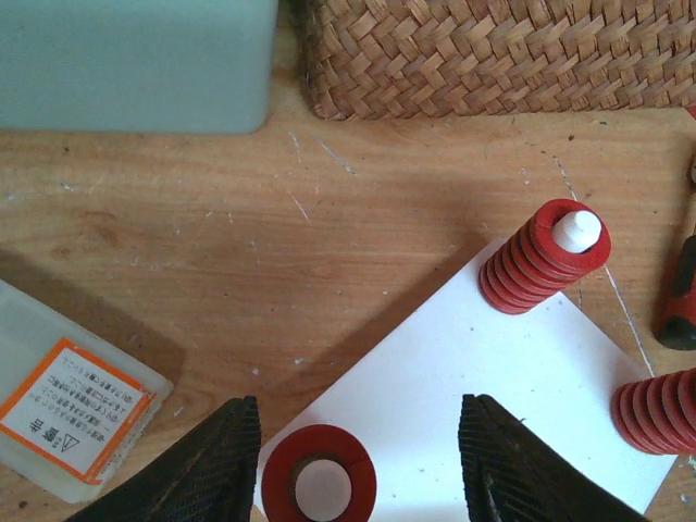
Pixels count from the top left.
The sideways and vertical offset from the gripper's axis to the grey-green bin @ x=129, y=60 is 91 millimeters to the left and 73 millimeters up.
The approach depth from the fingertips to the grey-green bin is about 111 millimeters.
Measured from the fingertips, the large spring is 24 millimeters away.
